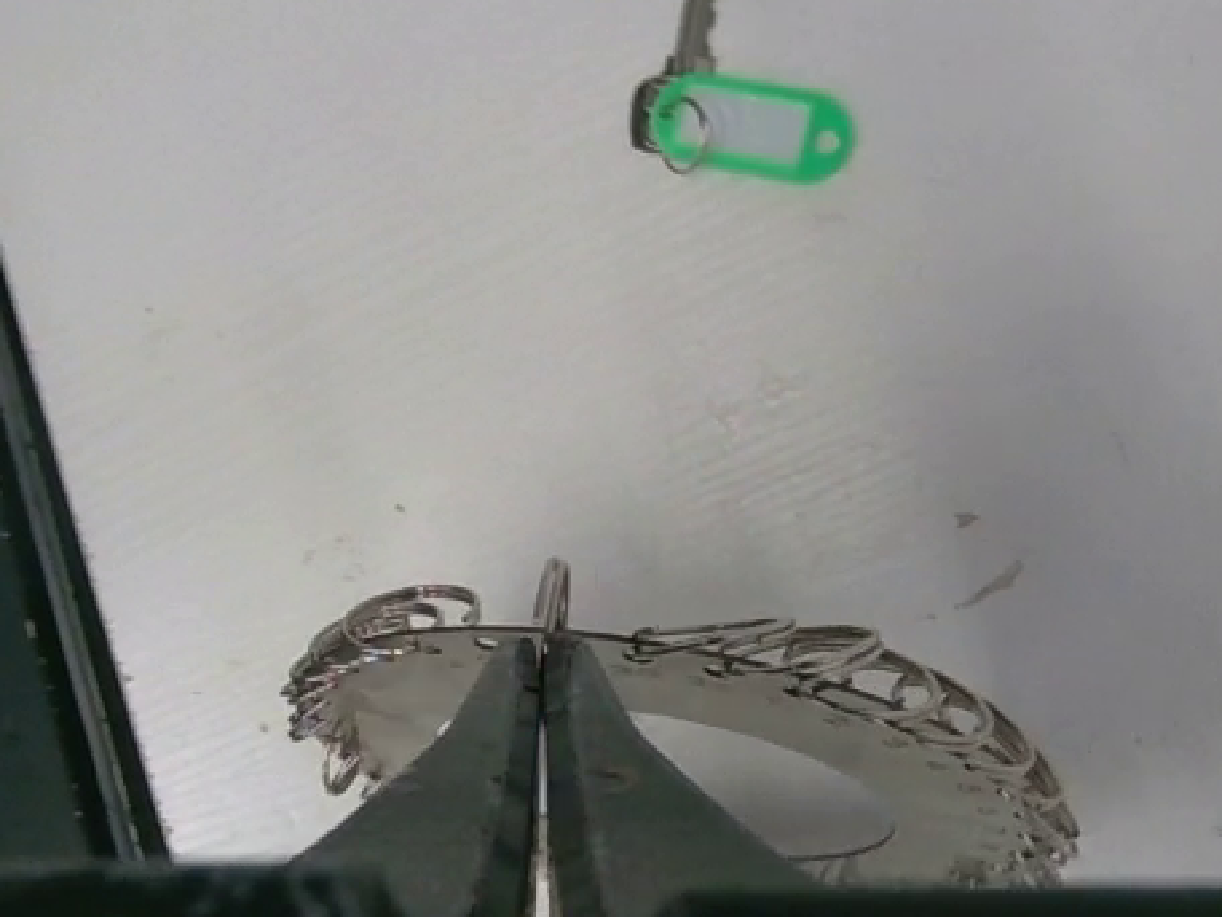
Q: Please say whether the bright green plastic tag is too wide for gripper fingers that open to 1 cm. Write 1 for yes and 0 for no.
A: 1
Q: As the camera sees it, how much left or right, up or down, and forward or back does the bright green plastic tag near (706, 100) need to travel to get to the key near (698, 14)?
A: 0.2 cm left; 2.2 cm up; 0.2 cm forward
